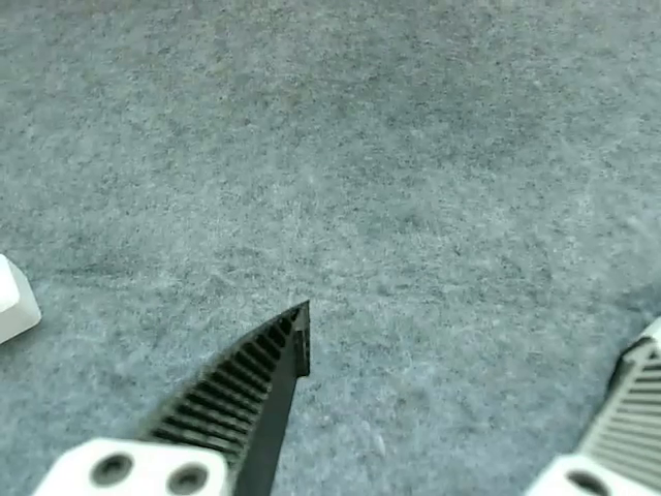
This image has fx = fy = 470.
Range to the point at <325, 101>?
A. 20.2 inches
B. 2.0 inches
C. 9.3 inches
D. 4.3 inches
C.
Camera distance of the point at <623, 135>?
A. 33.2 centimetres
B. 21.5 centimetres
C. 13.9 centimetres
B.
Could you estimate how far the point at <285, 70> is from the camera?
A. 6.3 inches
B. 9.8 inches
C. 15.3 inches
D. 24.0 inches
B.
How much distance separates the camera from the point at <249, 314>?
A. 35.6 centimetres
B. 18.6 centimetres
B.
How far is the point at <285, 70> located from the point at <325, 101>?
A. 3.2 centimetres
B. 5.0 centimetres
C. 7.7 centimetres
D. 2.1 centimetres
A.
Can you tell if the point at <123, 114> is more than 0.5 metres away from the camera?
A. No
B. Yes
A.
